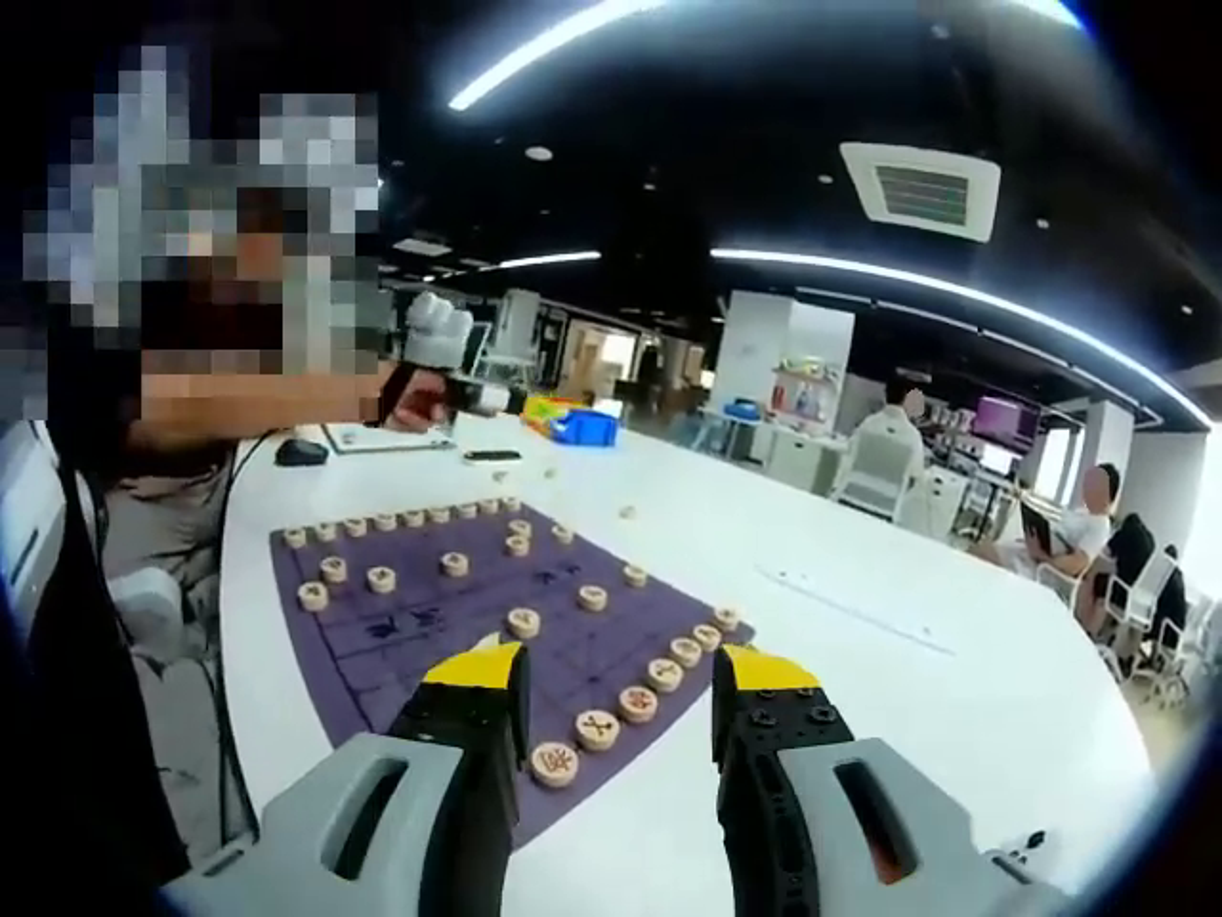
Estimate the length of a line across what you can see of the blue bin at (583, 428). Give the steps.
True size ≈ 17.6 cm
Edges: (550, 427), (617, 427)
Apparent size = 617 - 550 = 67 px
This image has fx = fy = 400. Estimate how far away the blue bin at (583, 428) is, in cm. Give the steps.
Depth = focal length × true size / apparent size = 400 × 17.6 / 67 = 105.1 cm
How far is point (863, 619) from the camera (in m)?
0.408
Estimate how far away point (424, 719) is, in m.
0.063
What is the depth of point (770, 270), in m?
4.350
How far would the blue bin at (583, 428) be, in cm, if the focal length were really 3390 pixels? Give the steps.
Depth = focal length × true size / apparent size = 3390 × 17.6 / 67 = 890.5 cm
